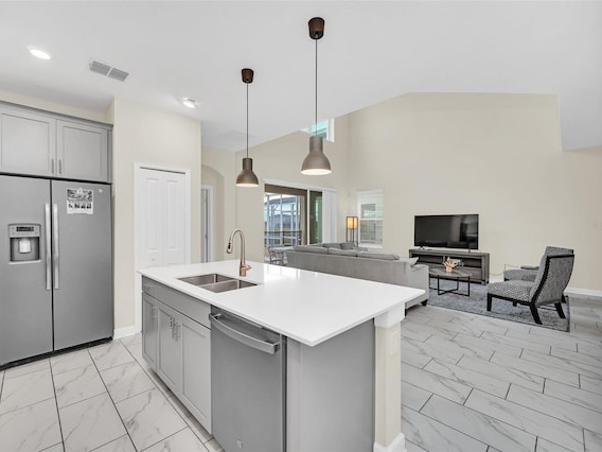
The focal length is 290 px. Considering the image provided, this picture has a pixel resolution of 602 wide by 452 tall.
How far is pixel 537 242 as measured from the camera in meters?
5.72

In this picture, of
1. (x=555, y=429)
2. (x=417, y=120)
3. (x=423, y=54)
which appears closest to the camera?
(x=555, y=429)

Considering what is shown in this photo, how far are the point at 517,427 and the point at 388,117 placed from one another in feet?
23.7

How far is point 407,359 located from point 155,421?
2192 millimetres

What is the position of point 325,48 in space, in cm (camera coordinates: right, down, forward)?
(20, -145, 235)

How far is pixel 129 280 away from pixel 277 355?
279 centimetres

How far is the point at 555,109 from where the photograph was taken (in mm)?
5500

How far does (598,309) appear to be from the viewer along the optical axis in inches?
173

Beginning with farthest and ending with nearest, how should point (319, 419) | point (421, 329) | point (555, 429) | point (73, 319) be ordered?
1. point (421, 329)
2. point (73, 319)
3. point (555, 429)
4. point (319, 419)

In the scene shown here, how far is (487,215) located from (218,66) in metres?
6.05

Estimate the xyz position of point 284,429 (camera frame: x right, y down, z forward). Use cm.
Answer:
(-7, 88, 124)

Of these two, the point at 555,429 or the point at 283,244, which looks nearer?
the point at 555,429

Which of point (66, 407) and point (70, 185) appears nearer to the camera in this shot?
point (66, 407)

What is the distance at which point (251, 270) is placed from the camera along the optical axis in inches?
105

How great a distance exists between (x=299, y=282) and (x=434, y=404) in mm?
1299

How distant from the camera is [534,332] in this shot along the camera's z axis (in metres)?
3.43

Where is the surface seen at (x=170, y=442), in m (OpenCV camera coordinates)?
(-0.79, 1.30, 1.69)

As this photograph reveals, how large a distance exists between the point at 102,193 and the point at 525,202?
714 cm

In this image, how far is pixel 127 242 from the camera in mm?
3280

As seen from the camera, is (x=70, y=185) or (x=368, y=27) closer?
(x=368, y=27)

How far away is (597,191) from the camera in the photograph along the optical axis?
5133 mm

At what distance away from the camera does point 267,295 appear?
1.75 metres

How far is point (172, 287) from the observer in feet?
6.48
